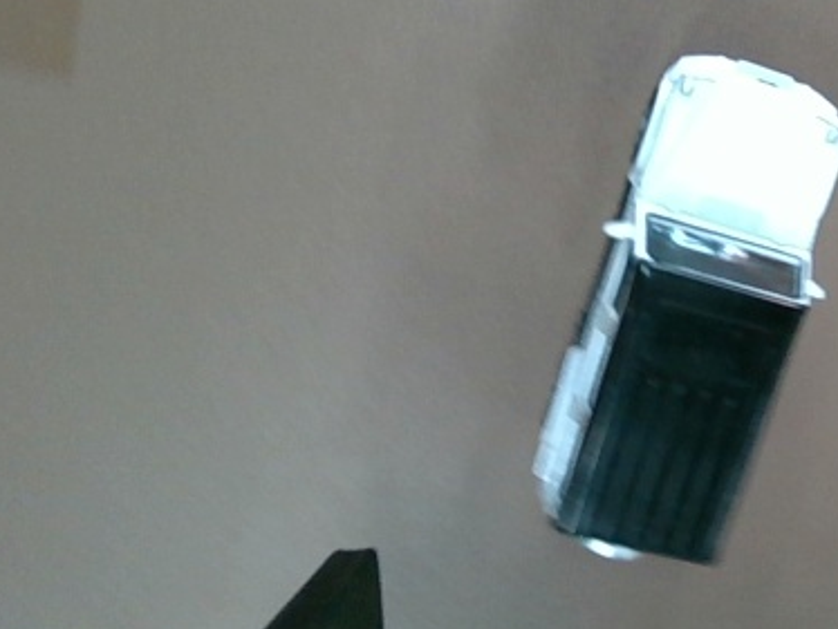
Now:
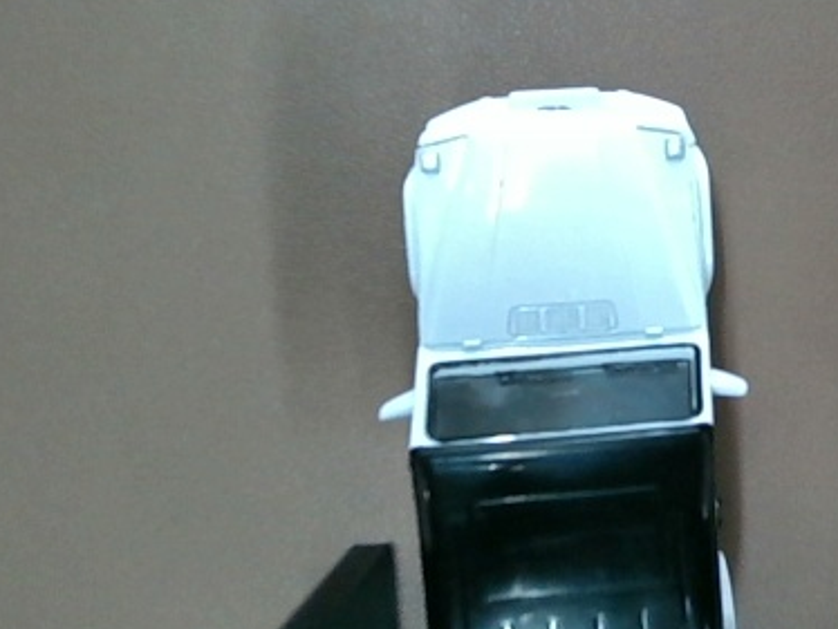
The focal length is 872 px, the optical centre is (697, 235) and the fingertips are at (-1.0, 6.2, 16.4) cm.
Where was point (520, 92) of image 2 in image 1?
[745, 62]
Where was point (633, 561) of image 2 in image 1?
[739, 368]
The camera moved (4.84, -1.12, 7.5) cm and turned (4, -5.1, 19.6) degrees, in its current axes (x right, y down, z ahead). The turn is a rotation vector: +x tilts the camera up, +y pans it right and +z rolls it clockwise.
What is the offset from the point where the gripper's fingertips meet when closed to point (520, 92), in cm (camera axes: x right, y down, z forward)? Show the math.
Same point in image 1: (745, 62)
Lens distortion: small
With the camera's turn undone = (745, 62) rotated by (-4, 5.1, -19.6) degrees = (770, 103)
Disparity in x = 770 - 520 = 250 px
Pixels from centre = 770 - 697 = 73 px
Depth = (focal length · move right - pixels from centre · move ahead) / disparity = (872 · 4.84 - 73 · 7.5) / 250 = (4220.48 - 547.5) / 250 = 3672.98 / 250 = 14.7 cm
Right of the camera = (x - centre x) · depth / focal length = (520 - 697) · 14.7 / 872 = -3.0 cm
Down from the camera = (y - centre y) · depth / focal length = (92 - 235) · 14.7 / 872 = -2.4 cm
Offset = (right, down, depth) - fingertips = (-3.0, -2.4, 14.7) - (-1.0, 6.2, 16.4) = (-2.0, -8.6, -1.7) cm
Would closing now pinch that exact spot? no
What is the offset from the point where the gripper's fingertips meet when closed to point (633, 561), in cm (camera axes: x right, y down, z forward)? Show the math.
Same point in image 1: (739, 368)
Lens distortion: small
With the camera's turn undone = (739, 368) rotated by (-4, 5.1, -19.6) degrees = (871, 396)
Disparity in x = 871 - 633 = 238 px
Pixels from centre = 871 - 697 = 174 px
Depth = (focal length · move right - pixels from centre · move ahead) / disparity = (872 · 4.84 - 174 · 7.5) / 238 = (4220.48 - 1305) / 238 = 2915.48 / 238 = 12.2 cm
Right of the camera = (x - centre x) · depth / focal length = (633 - 697) · 12.2 / 872 = -0.9 cm
Down from the camera = (y - centre y) · depth / focal length = (561 - 235) · 12.2 / 872 = 4.6 cm
Offset = (right, down, depth) - fingertips = (-0.9, 4.6, 12.2) - (-1.0, 6.2, 16.4) = (0.1, -1.6, -4.2) cm
Would closing now pinch that exact spot? no
